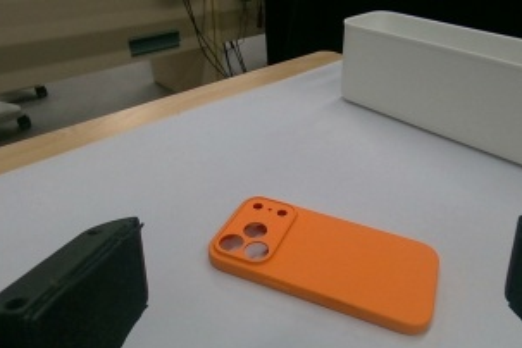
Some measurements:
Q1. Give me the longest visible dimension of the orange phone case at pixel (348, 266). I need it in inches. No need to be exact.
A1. 6in.

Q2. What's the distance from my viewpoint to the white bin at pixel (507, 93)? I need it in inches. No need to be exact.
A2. 14in.

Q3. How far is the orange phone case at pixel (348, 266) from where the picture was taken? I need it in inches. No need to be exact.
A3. 10in.

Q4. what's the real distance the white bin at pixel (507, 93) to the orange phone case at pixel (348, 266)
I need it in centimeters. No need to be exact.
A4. 24cm.

